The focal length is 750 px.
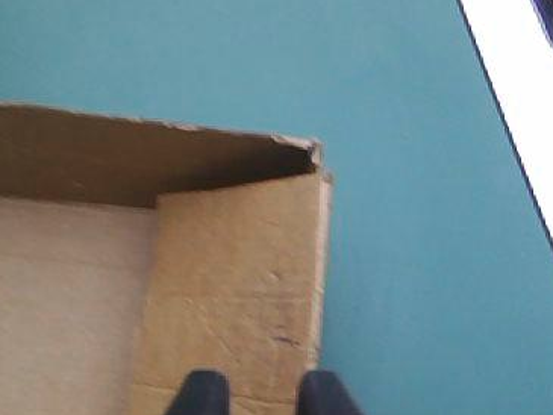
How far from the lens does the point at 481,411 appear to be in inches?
14.26

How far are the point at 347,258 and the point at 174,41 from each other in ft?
0.501

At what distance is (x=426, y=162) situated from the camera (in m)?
0.393

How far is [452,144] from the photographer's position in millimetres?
395

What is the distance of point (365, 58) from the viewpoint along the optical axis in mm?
408

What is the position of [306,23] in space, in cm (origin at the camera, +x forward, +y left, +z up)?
(41.4, -1.6, 10.1)

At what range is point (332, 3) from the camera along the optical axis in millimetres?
416

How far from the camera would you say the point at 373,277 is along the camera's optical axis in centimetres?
37.9

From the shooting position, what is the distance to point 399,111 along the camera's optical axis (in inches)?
15.77

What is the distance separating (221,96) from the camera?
1.331ft

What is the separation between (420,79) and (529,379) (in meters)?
0.163

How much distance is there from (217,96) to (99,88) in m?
0.065

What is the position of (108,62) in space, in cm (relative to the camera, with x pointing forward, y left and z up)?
(41.3, 9.3, 8.0)

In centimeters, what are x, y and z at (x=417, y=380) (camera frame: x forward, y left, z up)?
(36.6, -6.9, -8.5)

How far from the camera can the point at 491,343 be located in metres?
0.371
